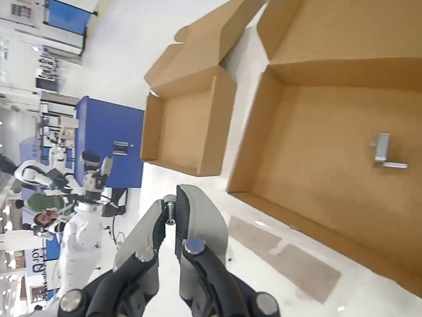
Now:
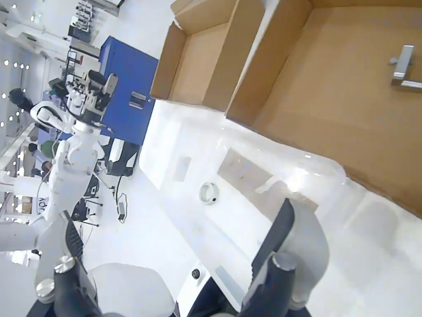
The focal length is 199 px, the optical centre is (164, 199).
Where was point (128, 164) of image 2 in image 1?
[119, 203]
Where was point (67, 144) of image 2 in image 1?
[73, 225]
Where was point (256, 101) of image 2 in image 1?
[250, 173]
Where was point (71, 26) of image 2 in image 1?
[37, 78]
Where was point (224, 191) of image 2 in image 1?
[238, 251]
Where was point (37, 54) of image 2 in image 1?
[8, 109]
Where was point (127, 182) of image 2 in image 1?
[122, 220]
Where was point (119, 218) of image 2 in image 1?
hidden
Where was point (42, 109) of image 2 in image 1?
[27, 170]
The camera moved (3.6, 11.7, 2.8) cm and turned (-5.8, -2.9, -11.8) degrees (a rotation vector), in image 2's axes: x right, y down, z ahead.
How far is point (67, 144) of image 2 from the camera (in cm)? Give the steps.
In image 1: (73, 225)
Lens distortion: small
With the camera's turn undone = (73, 225) rotated by (5.8, 2.9, 11.8) degrees = (84, 187)
Shift in y = 187 − 144 = 43 px
Pixels from centre = 187 − 199 = -12 px
Depth = (focal length × move down − pixels from centre × move ahead) / shift = (199 × 11.7 − (-12) × 2.8) / 43 = (2328.3 − (-33.6)) / 43 = 2361.9 / 43 = 54.9 cm
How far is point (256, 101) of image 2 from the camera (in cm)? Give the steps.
In image 1: (250, 173)
Lens distortion: small
With the camera's turn undone = (250, 173) rotated by (5.8, 2.9, 11.8) degrees = (269, 171)
Shift in y = 171 − 101 = 70 px
Pixels from centre = 171 − 199 = -28 px
Depth = (focal length × move down − pixels from centre × move ahead) / shift = (199 × 11.7 − (-28) × 2.8) / 70 = (2328.3 − (-78.4)) / 70 = 2406.7 / 70 = 34.4 cm
